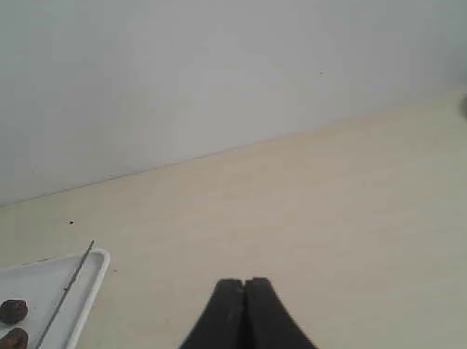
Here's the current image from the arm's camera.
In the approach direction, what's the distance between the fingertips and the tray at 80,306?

28.1 centimetres ahead.

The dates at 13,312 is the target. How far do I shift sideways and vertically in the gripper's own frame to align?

Shift 21.4 centimetres left and 19.9 centimetres down.

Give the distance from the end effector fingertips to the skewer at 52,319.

The gap is 38.2 centimetres.

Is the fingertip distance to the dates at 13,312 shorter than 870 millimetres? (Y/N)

Y

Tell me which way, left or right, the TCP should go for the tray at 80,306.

left

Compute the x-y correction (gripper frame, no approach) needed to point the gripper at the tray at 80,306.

You'd move 15.0 centimetres left and 19.6 centimetres down.

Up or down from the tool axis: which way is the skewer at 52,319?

Go down.

